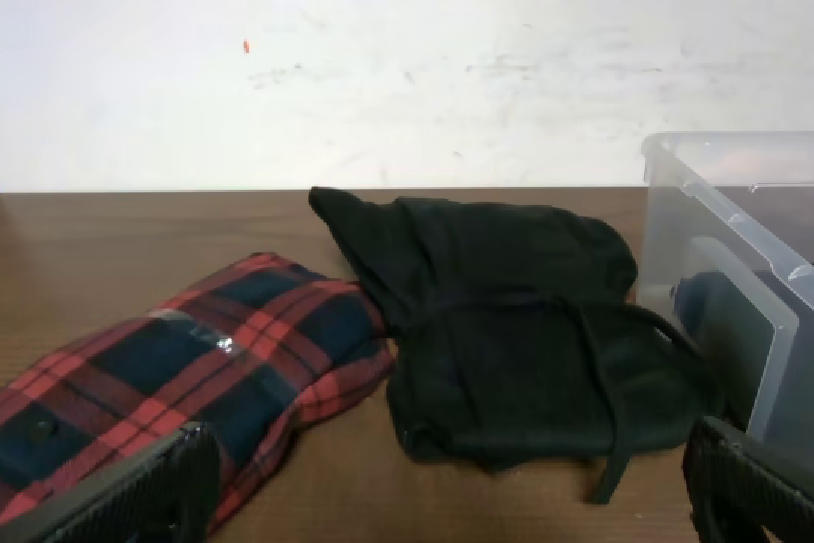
If the black garment at (x=540, y=374) were picked up and set down at the plaid cloth at (x=255, y=355), it would have traveled across the image to the left.
Relative to the black garment at (x=540, y=374), the container at (x=765, y=198) is on the right in the image.
Toward the container at (x=765, y=198), the black garment at (x=540, y=374) must move in the image in this vertical direction: up.
The plaid cloth at (x=255, y=355) is the target; the vertical direction the container at (x=765, y=198) needs to travel in the image is down.
